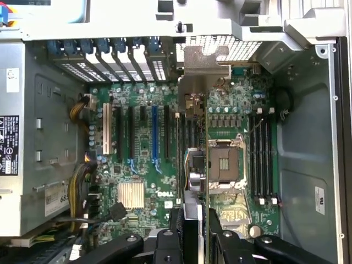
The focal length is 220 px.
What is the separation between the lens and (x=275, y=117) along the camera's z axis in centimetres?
36.7

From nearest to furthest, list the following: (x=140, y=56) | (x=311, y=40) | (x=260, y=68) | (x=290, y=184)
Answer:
(x=311, y=40)
(x=140, y=56)
(x=290, y=184)
(x=260, y=68)

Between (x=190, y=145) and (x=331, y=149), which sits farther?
(x=190, y=145)

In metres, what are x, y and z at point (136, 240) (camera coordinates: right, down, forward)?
(-0.018, 0.049, 0.098)

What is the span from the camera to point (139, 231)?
367 millimetres

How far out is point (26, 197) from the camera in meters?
0.23

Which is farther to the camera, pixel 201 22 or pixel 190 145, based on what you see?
pixel 190 145

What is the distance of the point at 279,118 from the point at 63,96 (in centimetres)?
34.0

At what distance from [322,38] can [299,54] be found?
0.03m

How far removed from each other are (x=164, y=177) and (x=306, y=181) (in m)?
0.21

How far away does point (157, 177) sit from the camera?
37.0cm

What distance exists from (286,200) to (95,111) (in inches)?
13.72

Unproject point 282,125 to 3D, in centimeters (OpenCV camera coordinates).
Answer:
(17.6, -1.6, 35.4)

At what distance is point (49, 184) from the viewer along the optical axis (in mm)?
272

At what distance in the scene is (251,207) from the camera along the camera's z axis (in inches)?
14.32

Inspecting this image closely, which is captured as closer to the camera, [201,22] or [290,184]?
[201,22]

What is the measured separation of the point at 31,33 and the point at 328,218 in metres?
0.38

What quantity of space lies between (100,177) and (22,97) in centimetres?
18.2

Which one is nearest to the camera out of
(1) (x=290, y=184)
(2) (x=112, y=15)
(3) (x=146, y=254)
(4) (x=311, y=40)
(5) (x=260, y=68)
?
(3) (x=146, y=254)

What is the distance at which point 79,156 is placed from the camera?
35.2 cm

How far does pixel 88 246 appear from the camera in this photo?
355 millimetres

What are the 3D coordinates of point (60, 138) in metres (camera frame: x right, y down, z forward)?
(-0.161, 0.004, 0.301)

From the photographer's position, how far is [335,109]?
0.716 feet
